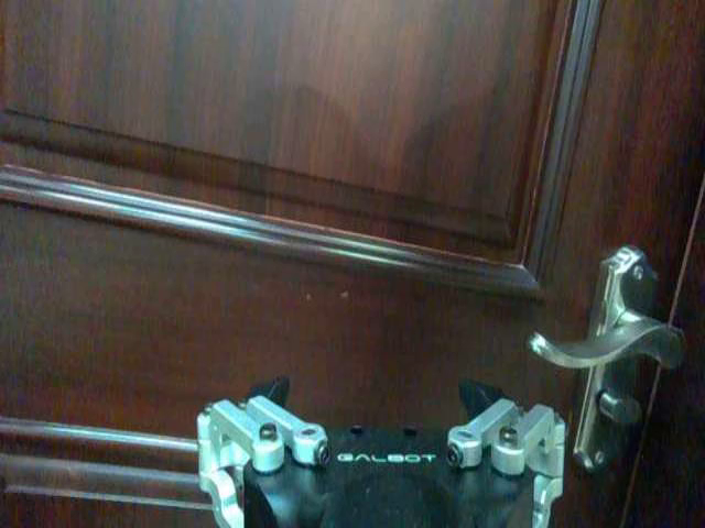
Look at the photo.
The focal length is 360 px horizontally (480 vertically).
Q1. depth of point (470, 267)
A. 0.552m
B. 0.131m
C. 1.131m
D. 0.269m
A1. D

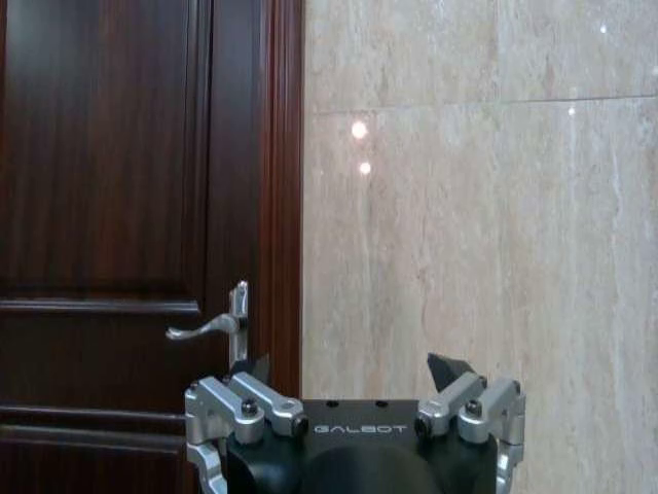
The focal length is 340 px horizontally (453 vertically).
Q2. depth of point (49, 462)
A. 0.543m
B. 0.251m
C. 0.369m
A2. A

